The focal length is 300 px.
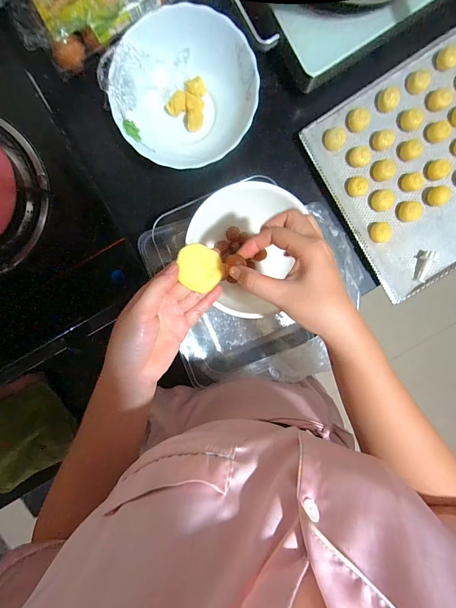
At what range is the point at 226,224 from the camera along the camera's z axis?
43.5 cm

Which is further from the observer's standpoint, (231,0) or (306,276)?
(231,0)

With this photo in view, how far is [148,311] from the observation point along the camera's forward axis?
0.875ft

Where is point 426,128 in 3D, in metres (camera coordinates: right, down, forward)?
(0.305, -0.268, 0.477)

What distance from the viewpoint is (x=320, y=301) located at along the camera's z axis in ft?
0.877

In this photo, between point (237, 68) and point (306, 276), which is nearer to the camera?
point (306, 276)

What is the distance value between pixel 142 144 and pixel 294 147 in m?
0.232

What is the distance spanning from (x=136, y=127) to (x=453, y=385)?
165.7 cm

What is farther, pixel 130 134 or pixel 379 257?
pixel 379 257

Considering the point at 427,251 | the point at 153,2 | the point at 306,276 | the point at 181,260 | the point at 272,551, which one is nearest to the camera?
the point at 272,551

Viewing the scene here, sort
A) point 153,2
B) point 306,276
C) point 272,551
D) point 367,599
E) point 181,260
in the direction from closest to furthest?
1. point 367,599
2. point 272,551
3. point 306,276
4. point 181,260
5. point 153,2

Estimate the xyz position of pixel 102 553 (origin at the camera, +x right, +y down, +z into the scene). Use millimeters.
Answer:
(-74, 147, 166)

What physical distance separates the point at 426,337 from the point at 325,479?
58.37 inches

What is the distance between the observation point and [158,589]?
14.6cm

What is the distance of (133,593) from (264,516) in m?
0.083

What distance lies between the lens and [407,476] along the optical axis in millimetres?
277

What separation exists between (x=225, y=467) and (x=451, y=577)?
0.135m

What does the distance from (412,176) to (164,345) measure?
1.464 feet

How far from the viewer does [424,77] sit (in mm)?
456

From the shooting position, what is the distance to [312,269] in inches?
10.34

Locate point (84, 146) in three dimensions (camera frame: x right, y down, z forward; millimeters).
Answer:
(-215, -234, 447)

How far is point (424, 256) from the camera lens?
482 mm

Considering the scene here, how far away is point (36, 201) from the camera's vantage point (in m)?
0.375
